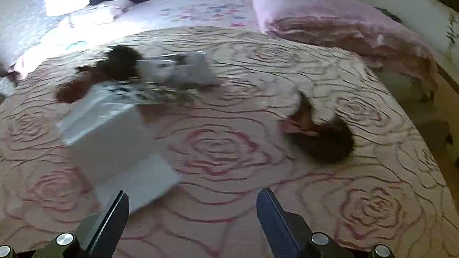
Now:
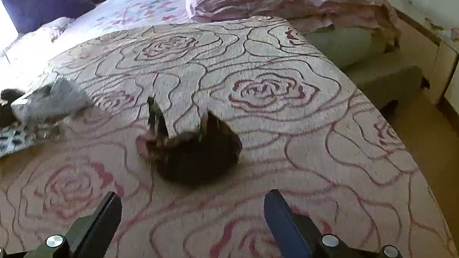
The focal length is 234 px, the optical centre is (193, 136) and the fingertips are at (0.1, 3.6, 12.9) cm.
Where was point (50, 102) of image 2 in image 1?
[186, 70]
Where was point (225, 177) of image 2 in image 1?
[344, 161]
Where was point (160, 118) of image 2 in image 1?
[308, 109]
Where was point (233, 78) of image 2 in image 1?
[335, 94]
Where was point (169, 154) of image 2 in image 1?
[320, 134]
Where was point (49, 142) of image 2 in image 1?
[177, 105]
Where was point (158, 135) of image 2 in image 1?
[307, 121]
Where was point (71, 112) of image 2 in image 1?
[201, 85]
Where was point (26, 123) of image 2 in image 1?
[162, 81]
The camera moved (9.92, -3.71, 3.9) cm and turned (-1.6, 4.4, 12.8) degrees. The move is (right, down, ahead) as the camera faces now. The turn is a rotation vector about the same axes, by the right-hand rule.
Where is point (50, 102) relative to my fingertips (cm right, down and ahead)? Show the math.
Same point in image 1: (186, 70)
Lens distortion: too large to triangulate
Depth ≈ 19.0 cm
Right of the camera ≈ -13.6 cm
Down from the camera ≈ -3.2 cm
From the fingertips = (right, down, depth) - fingertips = (-13.6, -3.2, 19.0) - (0.1, 3.6, 12.9) = (-13.7, -6.8, 6.1) cm
Between the fingers? no
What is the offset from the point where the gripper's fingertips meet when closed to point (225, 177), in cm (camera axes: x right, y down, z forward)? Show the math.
Same point in image 1: (344, 161)
Lens distortion: too large to triangulate
Depth ≈ 14.7 cm
Right of the camera = (x - centre x) × depth / focal length = (225 - 193) × 14.7 / 234 = 2.0 cm
Down from the camera = (y - centre y) × depth / focal length = (177 - 136) × 14.7 / 234 = 2.6 cm
From the fingertips = (right, down, depth) - fingertips = (2.0, 2.6, 14.7) - (0.1, 3.6, 12.9) = (1.9, -1.0, 1.8) cm
Between the fingers? no
